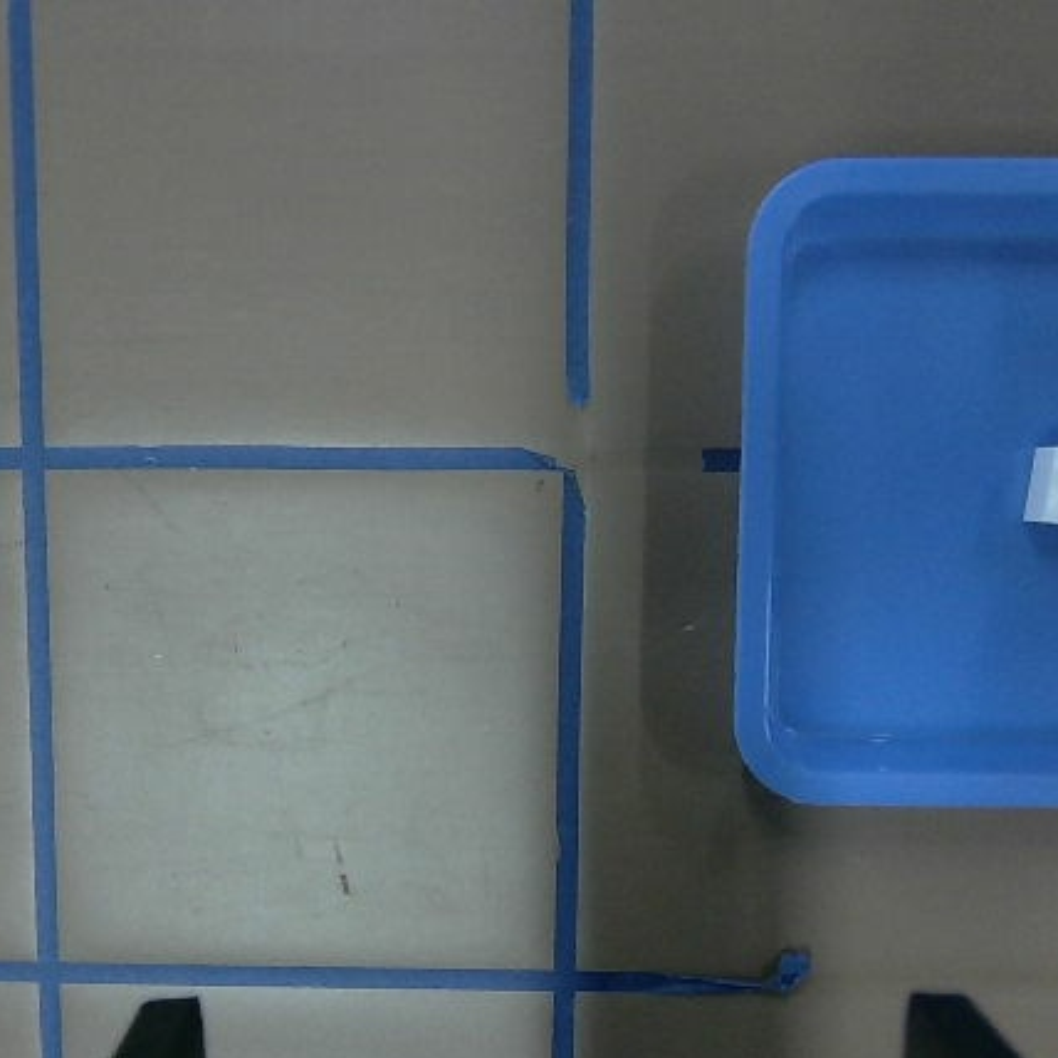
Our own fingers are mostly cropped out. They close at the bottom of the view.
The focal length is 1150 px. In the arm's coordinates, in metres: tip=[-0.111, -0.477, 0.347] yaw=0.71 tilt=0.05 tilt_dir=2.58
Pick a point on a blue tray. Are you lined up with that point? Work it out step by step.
Blue tray: pixel (955, 315)
Where the gripper would land: (518, 674)
Gap right in the image ≈ 0.191 m
Gap up in the image ≈ 0.153 m
Image right, in the arm's axes = (cos(yaw), sin(yaw)) = (cos(0.71), sin(0.71)) = (0.758, 0.652)
Image up, in the arm's axes = (-sin(yaw), cos(yaw)) = (-0.652, 0.758)
Move = gap right × image right + gap up × image up = 0.191 × (0.758, 0.652) + 0.153 × (-0.652, 0.758) = (0.045, 0.241) m
New position = tip + move = (-0.111, -0.477) + (0.045, 0.241) = (-0.066, -0.236) m
Length of the move = √(0.045² + 0.241²) = 0.245 m
Lined up (within 0.02 m)? 0.245 ≥ 0.02, so no
